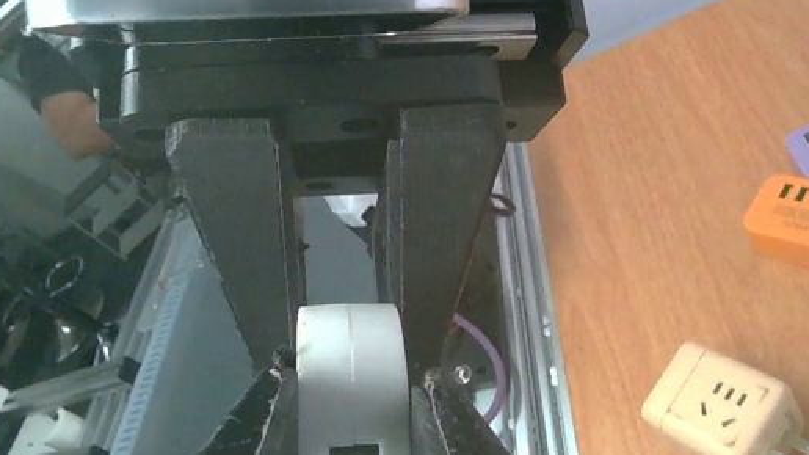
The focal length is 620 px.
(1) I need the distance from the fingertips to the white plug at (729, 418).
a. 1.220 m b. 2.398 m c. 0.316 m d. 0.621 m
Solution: c. 0.316 m
